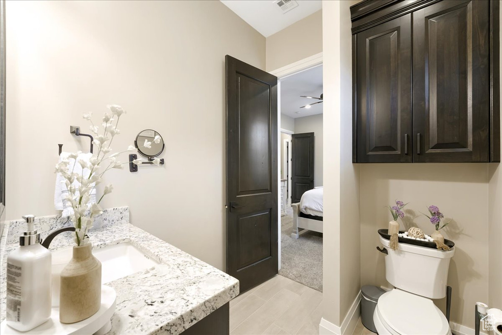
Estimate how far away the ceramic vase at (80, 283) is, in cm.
48.3
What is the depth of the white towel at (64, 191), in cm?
120.8
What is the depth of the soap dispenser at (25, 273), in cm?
44.1
